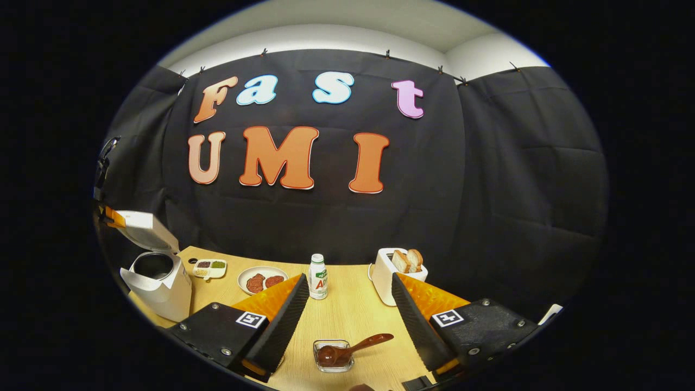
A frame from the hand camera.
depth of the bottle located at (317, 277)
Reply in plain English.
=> The distance between the lens and the bottle located at (317, 277) is 0.472 m.
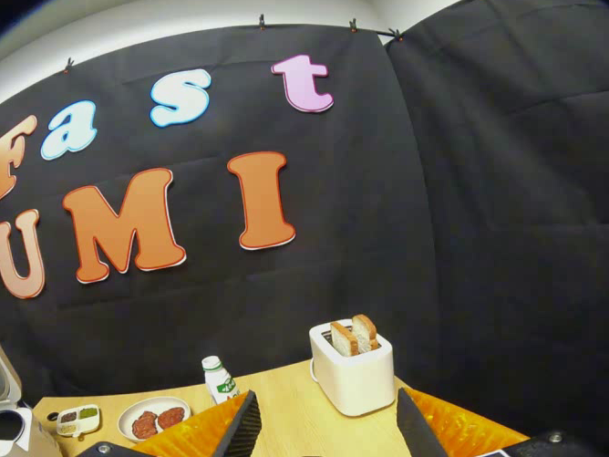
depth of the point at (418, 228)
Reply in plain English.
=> The distance between the lens and the point at (418, 228) is 0.924 m.
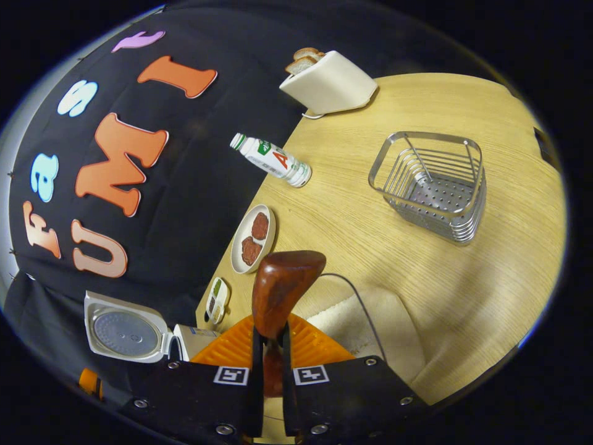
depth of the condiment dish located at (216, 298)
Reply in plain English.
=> The distance between the lens and the condiment dish located at (216, 298) is 0.588 m.
